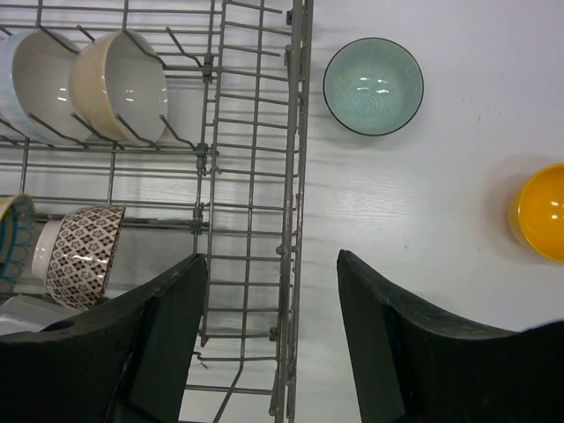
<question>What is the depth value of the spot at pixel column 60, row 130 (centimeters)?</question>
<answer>37.3 cm or so.</answer>
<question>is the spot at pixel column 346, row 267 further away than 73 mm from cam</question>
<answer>Yes</answer>
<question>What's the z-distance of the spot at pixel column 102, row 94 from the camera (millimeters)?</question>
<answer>That's 317 mm.</answer>
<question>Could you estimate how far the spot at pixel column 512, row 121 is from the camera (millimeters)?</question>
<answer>Somewhere near 436 mm.</answer>
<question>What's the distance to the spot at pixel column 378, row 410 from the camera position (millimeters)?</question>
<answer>About 87 mm from the camera.</answer>
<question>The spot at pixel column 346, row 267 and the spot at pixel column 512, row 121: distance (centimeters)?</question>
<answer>I get 43.0 cm.</answer>
